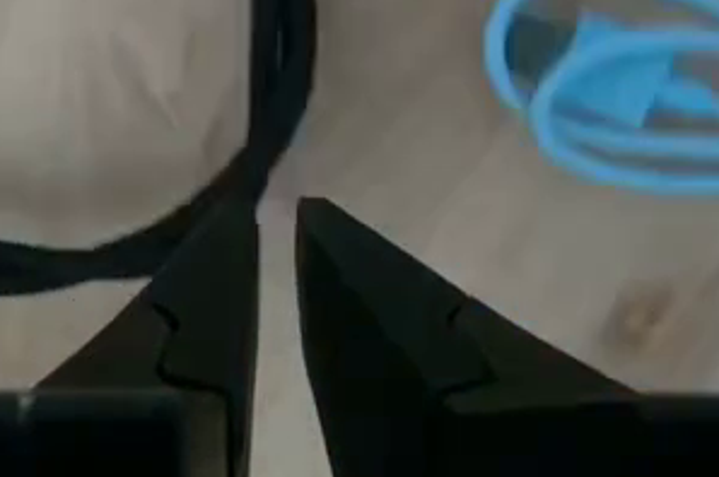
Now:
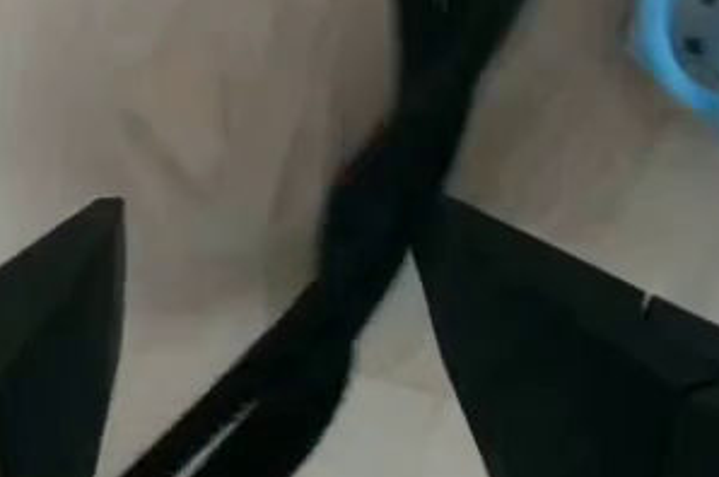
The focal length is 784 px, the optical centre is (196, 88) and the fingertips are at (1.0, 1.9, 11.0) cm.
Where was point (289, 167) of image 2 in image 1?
[225, 103]
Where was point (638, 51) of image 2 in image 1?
[483, 64]
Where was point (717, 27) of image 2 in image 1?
[541, 53]
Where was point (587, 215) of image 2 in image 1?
[439, 185]
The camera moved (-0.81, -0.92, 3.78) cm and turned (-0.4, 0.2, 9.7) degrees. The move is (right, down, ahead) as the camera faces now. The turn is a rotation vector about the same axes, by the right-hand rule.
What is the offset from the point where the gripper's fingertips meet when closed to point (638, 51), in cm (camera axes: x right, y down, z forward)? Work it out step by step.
In image 1: (483, 64)
Lens distortion: small
Without the rotation = (483, 64) rotated by (0.4, -0.2, -9.7) degrees = (471, 11)
Disparity in x = 471 - 638 = -167 px
Pixels from centre = 471 - 196 = 275 px
Depth = (focal length * move right - pixels from centre * move ahead) / disparity = (784 * (-0.81) - 275 * 3.78) / (-167) = (-635.04 - 1039.5) / (-167) = -1674.54 / (-167) = 10.0 cm
Right of the camera = (x - centre x) * depth / focal length = (638 - 196) * 10.0 / 784 = 5.6 cm
Down from the camera = (y - centre y) * depth / focal length = (51 - 88) * 10.0 / 784 = -0.5 cm
From the fingertips = (right, down, depth) - fingertips = (5.6, -0.5, 10.0) - (1.0, 1.9, 11.0) = (4.6, -2.4, -1.0) cm
Would closing now pinch that exact spot? no
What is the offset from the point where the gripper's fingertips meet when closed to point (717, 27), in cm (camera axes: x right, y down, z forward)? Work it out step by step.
In image 1: (541, 53)
Lens distortion: small
Without the rotation = (541, 53) rotated by (0.4, -0.2, -9.7) degrees = (527, -10)
Disparity in x = 527 - 717 = -190 px
Pixels from centre = 527 - 196 = 331 px
Depth = (focal length * move right - pixels from centre * move ahead) / disparity = (784 * (-0.81) - 331 * 3.78) / (-190) = (-635.04 - 1251.18) / (-190) = -1886.22 / (-190) = 9.9 cm
Right of the camera = (x - centre x) * depth / focal length = (717 - 196) * 9.9 / 784 = 6.6 cm
Down from the camera = (y - centre y) * depth / focal length = (27 - 88) * 9.9 / 784 = -0.8 cm
From the fingertips = (right, down, depth) - fingertips = (6.6, -0.8, 9.9) - (1.0, 1.9, 11.0) = (5.6, -2.7, -1.1) cm
Would closing now pinch that exact spot? no
